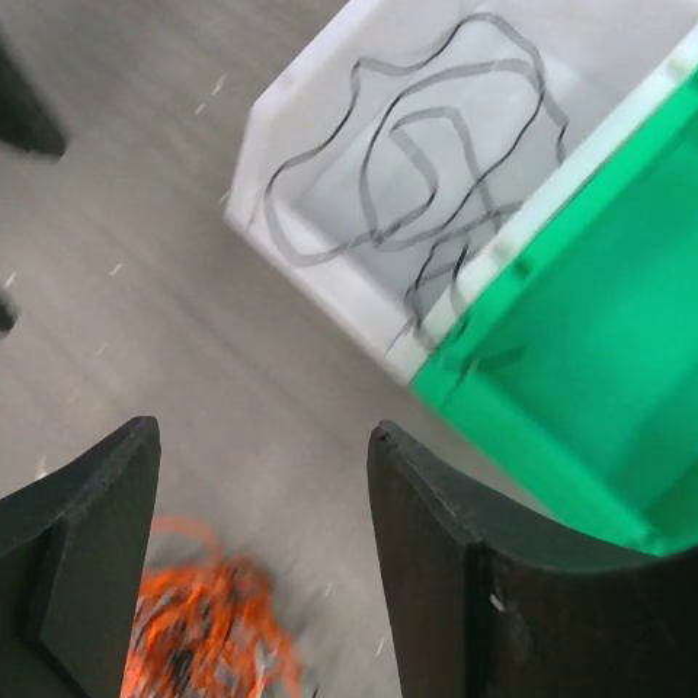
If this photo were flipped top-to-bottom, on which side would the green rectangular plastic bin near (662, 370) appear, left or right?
right
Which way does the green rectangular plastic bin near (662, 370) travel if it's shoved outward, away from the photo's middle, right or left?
right
